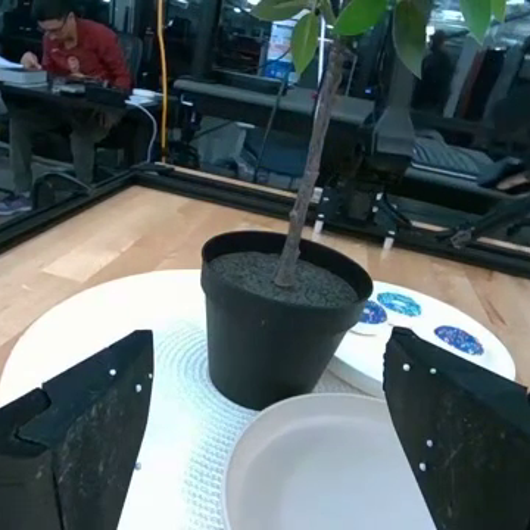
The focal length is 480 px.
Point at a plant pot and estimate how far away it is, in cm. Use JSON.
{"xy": [283, 317], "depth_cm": 29.0}
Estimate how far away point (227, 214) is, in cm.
73.3
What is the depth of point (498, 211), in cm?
72.2
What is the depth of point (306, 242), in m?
0.388
